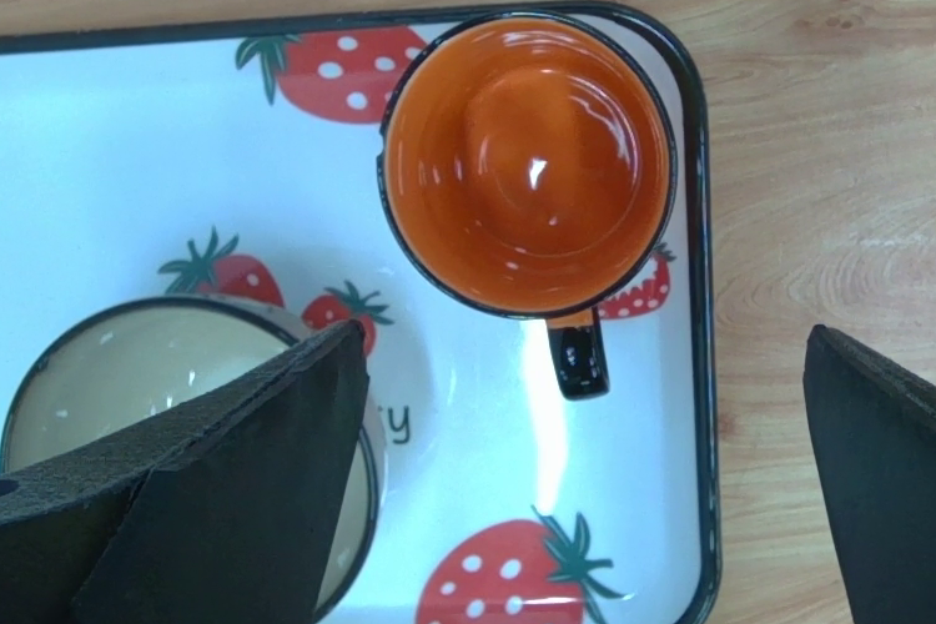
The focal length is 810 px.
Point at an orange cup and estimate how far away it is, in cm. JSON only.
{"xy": [531, 151], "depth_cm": 31.2}
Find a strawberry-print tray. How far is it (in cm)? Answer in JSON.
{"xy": [92, 170], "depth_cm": 32.9}
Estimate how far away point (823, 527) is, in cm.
33.8
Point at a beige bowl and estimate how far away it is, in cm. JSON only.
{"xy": [159, 348], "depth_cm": 27.6}
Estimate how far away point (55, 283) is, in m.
0.336
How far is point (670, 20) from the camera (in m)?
0.316
